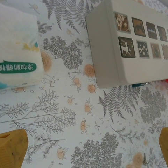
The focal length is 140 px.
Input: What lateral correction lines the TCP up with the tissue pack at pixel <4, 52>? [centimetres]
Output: left: 10.1 centimetres
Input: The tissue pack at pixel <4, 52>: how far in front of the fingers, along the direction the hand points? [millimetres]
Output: 86 millimetres
